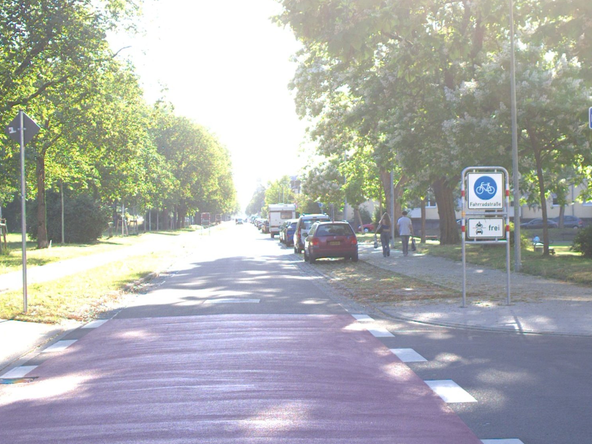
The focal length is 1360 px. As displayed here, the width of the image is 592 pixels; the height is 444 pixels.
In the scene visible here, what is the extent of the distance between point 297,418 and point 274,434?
81cm

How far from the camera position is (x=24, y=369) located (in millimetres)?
14569

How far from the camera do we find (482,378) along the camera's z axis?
1219cm

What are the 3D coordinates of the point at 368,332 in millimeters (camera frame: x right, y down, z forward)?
(947, 1430, 17669)

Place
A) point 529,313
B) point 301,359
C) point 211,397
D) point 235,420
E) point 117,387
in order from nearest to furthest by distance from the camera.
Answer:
1. point 235,420
2. point 211,397
3. point 117,387
4. point 301,359
5. point 529,313

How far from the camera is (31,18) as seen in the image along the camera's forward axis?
34.3 m

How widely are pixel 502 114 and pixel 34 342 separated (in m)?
29.4

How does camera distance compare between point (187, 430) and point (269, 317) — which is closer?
point (187, 430)

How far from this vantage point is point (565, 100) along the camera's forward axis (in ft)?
128

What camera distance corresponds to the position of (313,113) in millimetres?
77688

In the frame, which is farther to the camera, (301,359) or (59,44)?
(59,44)

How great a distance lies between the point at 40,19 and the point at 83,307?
44.7 feet

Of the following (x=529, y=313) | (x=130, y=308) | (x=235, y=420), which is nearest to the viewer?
(x=235, y=420)

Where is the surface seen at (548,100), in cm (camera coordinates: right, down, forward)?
(746, -358, 4017)

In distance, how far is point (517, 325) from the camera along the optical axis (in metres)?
18.4

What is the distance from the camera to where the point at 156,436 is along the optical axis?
9.23 m

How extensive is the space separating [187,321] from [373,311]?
11.2ft

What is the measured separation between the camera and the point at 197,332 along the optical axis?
1804cm

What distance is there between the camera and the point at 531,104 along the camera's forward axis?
1483 inches

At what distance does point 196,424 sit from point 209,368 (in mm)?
3921

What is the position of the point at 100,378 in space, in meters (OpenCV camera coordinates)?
(-1.92, 1.53, 13.33)

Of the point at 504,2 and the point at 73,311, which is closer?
the point at 73,311

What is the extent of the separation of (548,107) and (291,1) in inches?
577
